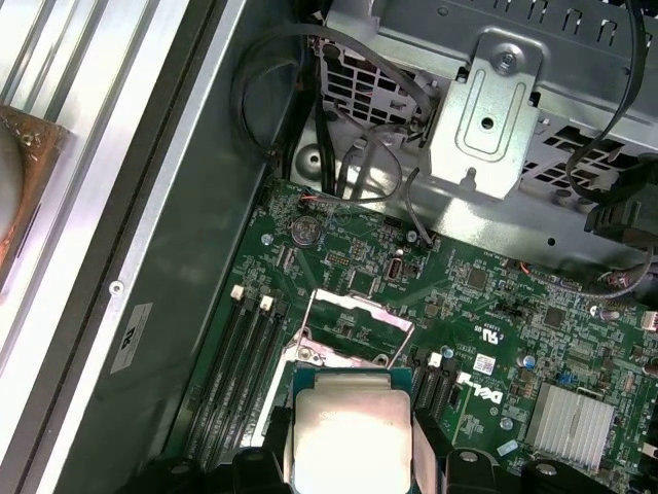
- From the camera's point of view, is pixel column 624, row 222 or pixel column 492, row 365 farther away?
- Pixel column 492, row 365
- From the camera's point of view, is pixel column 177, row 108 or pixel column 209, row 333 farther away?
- Pixel column 209, row 333
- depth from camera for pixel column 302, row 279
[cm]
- 28.2 centimetres
